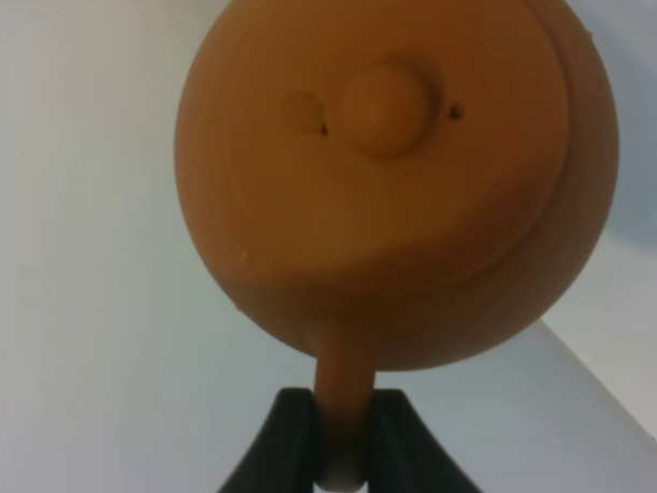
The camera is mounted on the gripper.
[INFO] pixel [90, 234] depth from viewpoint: 368 millimeters
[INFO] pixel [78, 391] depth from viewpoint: 379 millimeters
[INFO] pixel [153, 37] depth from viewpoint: 369 millimeters
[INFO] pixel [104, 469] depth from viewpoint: 384 millimeters
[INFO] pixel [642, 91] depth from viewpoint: 190 millimeters
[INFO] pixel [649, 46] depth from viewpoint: 179 millimeters
